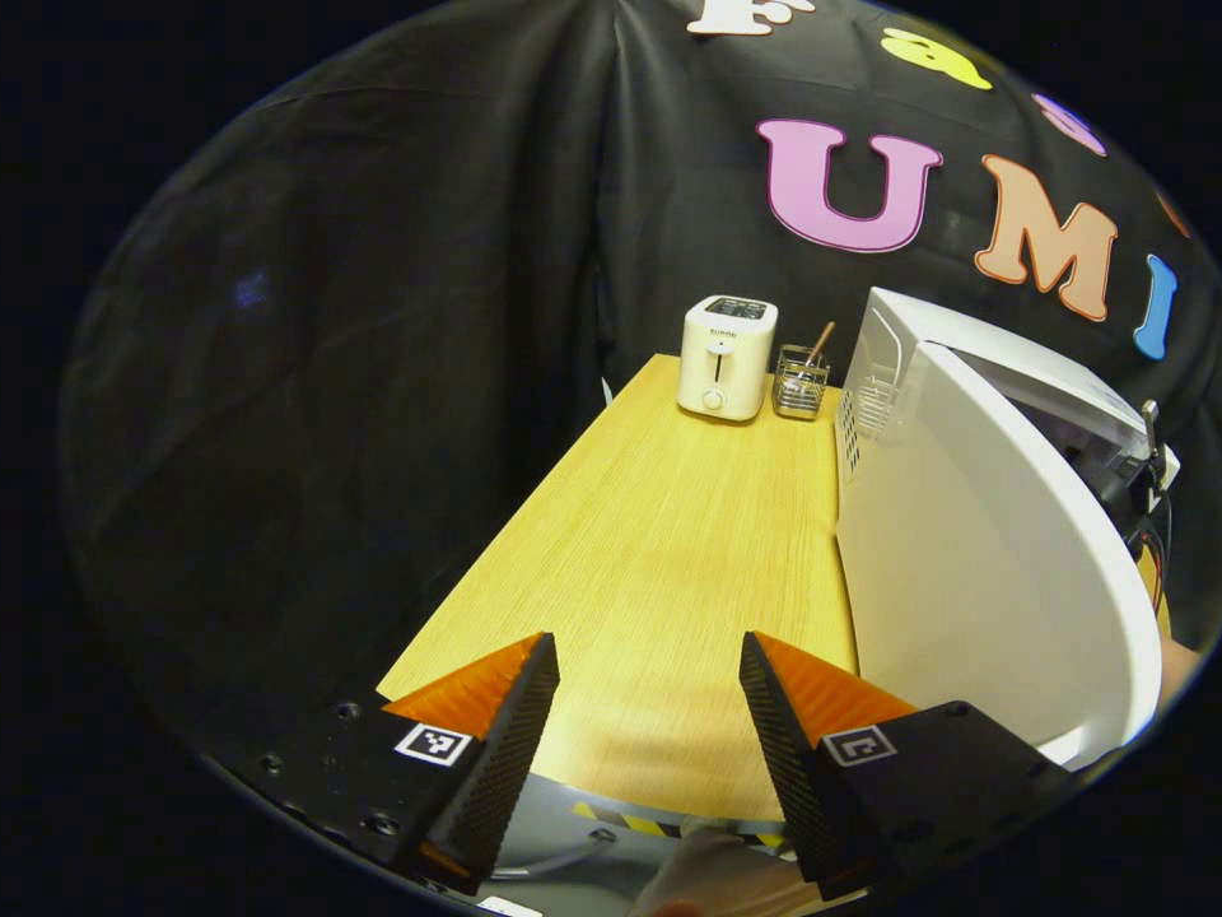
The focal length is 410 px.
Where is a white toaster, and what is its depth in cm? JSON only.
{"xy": [730, 326], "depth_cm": 48.3}
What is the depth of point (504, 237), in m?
0.438
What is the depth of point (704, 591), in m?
0.336
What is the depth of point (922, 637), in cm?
19.0
